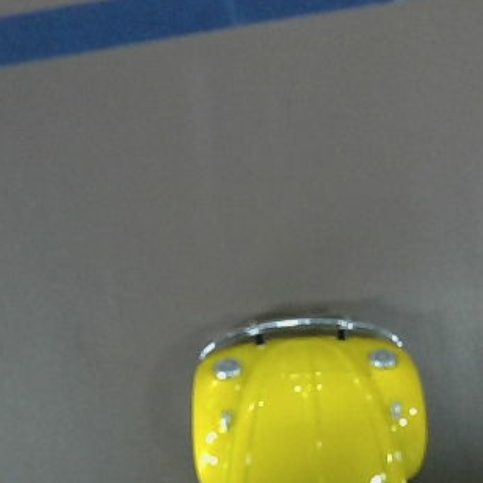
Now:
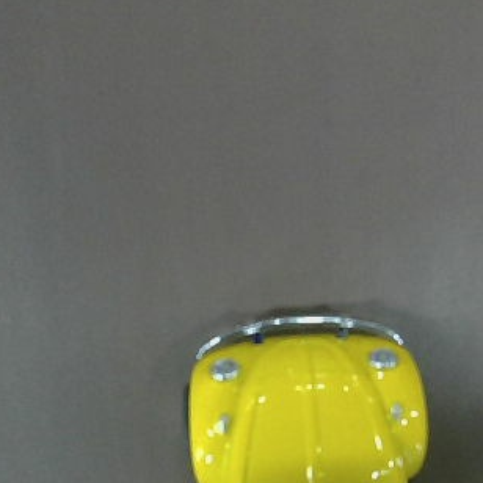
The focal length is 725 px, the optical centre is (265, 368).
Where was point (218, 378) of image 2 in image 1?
moved
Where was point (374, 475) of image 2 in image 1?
moved
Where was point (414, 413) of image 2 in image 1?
moved
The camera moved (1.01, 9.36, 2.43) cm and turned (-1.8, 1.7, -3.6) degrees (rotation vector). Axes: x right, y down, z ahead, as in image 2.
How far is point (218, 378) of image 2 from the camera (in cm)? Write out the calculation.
Match in image 1: it moved, so can't triangulate
Estimated depth ≈ 14.2 cm
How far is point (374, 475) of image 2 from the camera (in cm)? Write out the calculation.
Match in image 1: it moved, so can't triangulate
Estimated depth ≈ 13.5 cm
